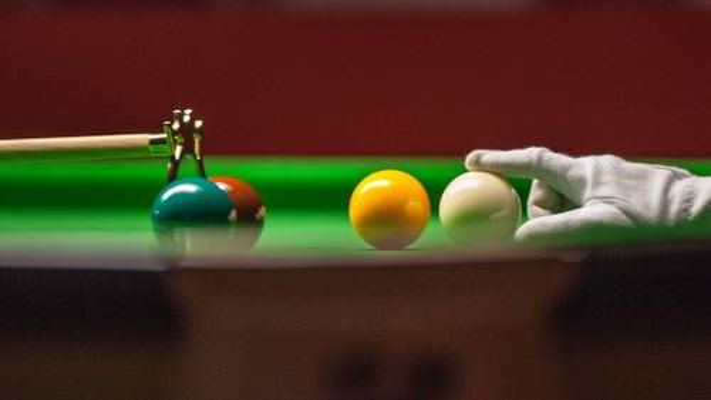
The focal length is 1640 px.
### How far back from the lens is the white cue ball near [479, 208]?
Options: 4541 mm | 1070 mm | 9354 mm | 2204 mm
1070 mm

### Compute the depth of the blue ball near [192, 202] in camera coordinates.
Options: 546 mm | 1054 mm
1054 mm

### Say the depth of the red ball near [242, 200].
Options: 1101 mm | 2249 mm
1101 mm

### What's the range from the camera to the yellow ball near [390, 209]?
Options: 1104 mm | 1662 mm
1104 mm

### Does the spot at [640, 305] appear closer to the camera than the spot at [491, 181] in this picture?
Options: No | Yes
Yes

### What's the range from the camera to the spot at [204, 214]?
Options: 583 mm | 1055 mm | 322 mm
1055 mm

